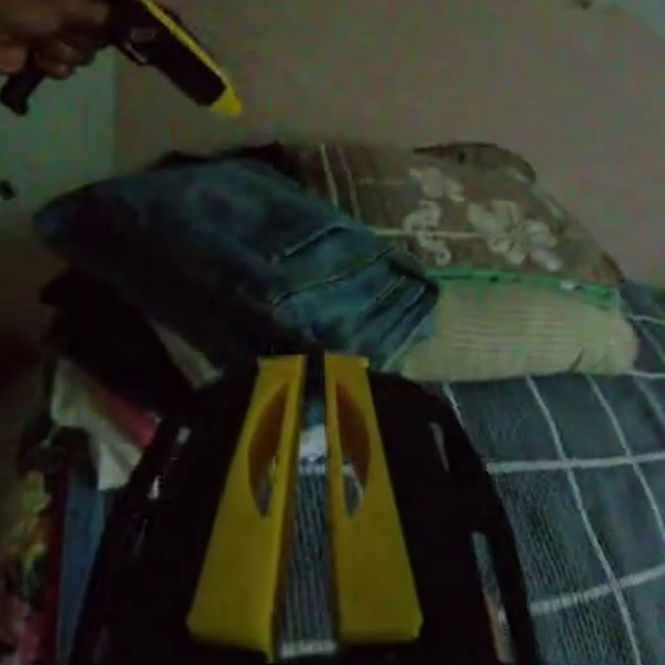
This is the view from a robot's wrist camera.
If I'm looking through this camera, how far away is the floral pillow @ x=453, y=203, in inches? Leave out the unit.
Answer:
32.4
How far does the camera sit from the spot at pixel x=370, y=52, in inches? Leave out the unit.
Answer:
34.1
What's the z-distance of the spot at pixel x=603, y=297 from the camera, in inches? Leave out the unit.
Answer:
33.5
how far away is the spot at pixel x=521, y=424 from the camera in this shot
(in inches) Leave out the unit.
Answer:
29.8
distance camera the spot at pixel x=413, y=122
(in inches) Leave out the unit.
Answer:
39.0
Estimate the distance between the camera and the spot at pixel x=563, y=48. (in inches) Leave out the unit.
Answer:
34.8
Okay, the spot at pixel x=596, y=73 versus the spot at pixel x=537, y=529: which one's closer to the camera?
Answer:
spot at pixel x=537, y=529
